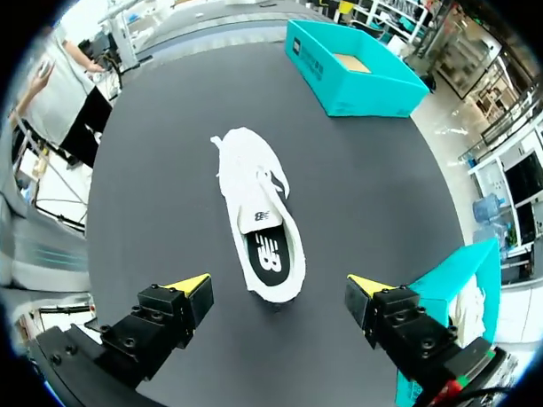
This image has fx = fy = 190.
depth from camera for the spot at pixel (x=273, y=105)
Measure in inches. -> 15.8
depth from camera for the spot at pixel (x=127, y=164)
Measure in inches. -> 13.7
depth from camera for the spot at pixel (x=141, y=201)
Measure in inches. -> 12.6
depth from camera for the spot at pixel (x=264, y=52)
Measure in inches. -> 19.5
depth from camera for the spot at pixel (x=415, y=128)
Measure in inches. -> 16.5
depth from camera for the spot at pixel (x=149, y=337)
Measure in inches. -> 1.7
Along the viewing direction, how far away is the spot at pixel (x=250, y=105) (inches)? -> 15.8
